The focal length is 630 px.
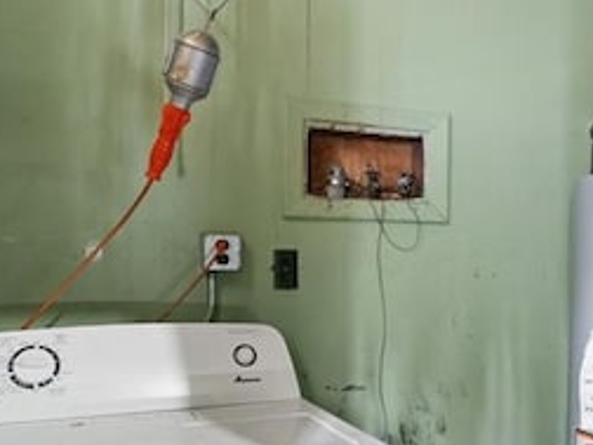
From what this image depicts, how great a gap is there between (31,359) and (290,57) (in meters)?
1.02

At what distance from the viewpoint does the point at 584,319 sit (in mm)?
1555

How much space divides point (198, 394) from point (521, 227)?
114 cm

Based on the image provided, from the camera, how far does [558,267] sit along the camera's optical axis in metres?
1.95

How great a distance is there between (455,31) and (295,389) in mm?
1201

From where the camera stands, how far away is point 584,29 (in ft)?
6.67

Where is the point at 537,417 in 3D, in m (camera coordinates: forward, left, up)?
(1.89, -0.78, -0.63)

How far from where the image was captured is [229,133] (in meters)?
1.78

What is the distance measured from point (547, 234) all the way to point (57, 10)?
151 cm

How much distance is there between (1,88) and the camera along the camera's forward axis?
1685 millimetres

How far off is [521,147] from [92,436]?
149cm

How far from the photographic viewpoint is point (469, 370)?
1871 millimetres

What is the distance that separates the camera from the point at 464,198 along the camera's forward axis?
1919 millimetres

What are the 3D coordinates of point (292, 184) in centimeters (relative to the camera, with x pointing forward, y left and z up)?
(179, -1, 10)

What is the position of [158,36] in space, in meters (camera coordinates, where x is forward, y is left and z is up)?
(1.76, 0.33, 0.47)

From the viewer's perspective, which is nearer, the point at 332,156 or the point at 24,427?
the point at 24,427

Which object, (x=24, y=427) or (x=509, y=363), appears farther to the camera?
(x=509, y=363)

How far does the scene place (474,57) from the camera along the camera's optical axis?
196 centimetres

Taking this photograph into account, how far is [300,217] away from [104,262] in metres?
0.51

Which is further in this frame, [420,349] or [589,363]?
[420,349]

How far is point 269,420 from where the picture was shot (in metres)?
1.28
